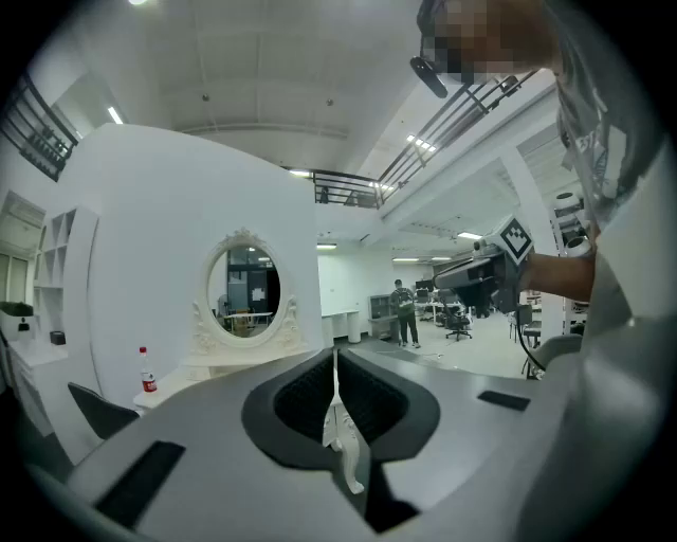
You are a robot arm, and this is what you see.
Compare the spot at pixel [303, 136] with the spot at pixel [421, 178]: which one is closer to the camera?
The spot at pixel [421, 178].
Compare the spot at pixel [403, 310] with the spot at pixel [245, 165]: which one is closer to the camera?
The spot at pixel [245, 165].
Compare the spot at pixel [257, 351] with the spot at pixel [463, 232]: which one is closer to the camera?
The spot at pixel [257, 351].
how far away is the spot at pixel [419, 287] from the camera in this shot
About 4.88 metres.
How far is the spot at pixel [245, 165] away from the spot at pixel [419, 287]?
About 5.34 metres.
